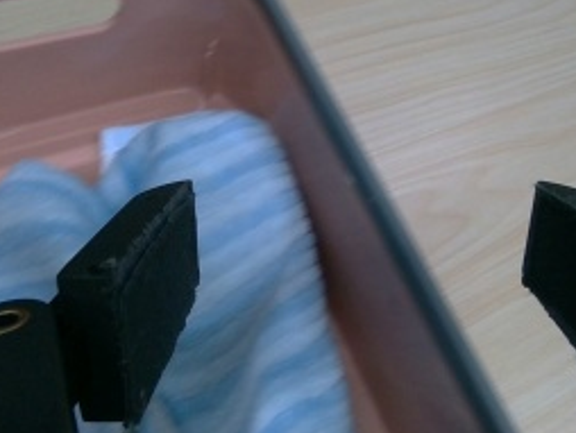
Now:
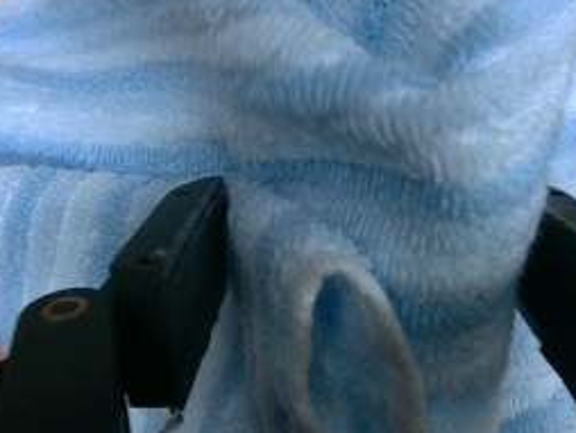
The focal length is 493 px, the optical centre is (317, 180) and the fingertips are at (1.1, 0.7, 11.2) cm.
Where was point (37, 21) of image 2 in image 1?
out of view
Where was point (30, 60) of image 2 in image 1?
out of view
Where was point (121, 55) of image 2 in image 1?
[1, 282]
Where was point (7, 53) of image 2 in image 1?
out of view
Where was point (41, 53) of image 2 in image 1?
out of view
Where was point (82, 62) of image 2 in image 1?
out of view
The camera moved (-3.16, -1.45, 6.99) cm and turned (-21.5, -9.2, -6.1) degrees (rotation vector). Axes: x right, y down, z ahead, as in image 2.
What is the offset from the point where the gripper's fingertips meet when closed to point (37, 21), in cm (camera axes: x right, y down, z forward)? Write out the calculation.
Same point in image 1: out of view, so can't triangulate
Depth ≈ 11.0 cm
Right of the camera = (x − centre x) × depth / focal length = (37 − 317) × 11.0 / 493 = -6.2 cm
Down from the camera = (y − centre y) × depth / focal length = (21 − 180) × 11.0 / 493 = -3.5 cm
Offset = (right, down, depth) − fingertips = (-6.2, -3.5, 11.0) − (1.1, 0.7, 11.2) = (-7.3, -4.2, -0.2) cm
Between the fingers? no
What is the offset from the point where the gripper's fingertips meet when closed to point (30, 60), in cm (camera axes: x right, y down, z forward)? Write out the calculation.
Same point in image 1: out of view, so can't triangulate
Depth ≈ 10.9 cm
Right of the camera = (x − centre x) × depth / focal length = (30 − 317) × 10.9 / 493 = -6.3 cm
Down from the camera = (y − centre y) × depth / focal length = (60 − 180) × 10.9 / 493 = -2.7 cm
Offset = (right, down, depth) − fingertips = (-6.3, -2.7, 10.9) − (1.1, 0.7, 11.2) = (-7.4, -3.4, -0.3) cm
Between the fingers? no
